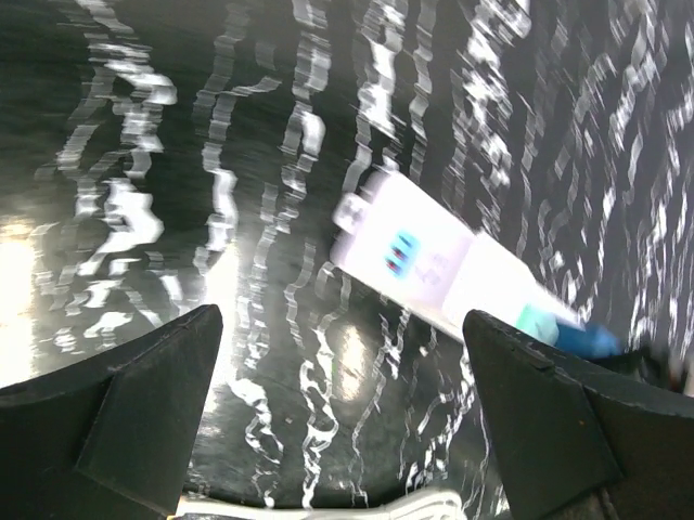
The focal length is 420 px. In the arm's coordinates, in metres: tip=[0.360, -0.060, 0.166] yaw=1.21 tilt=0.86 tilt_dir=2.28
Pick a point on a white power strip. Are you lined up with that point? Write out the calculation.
White power strip: pixel (425, 504)
Going straight down, the gripper lands at: (231, 263)
Error right in the image ≈ 0.165 m
Error up in the image ≈ -0.226 m
Image right, in the arm's axes = (cos(yaw), sin(yaw)) = (cos(1.21), sin(1.21)) = (0.353, 0.936)
Image up, in the arm's axes = (-sin(yaw), cos(yaw)) = (-0.936, 0.353)
Move = error right × image right + error up × image up = 0.165 × (0.353, 0.936) + (-0.226) × (-0.936, 0.353) = (0.270, 0.075) m
Goal = tip + move = (0.360, -0.060) + (0.270, 0.075) = (0.630, 0.015) m
Length of the move = √(0.270² + 0.075²) = 0.280 m
Lined up (within 0.02 m)? 0.280 ≥ 0.02, so no
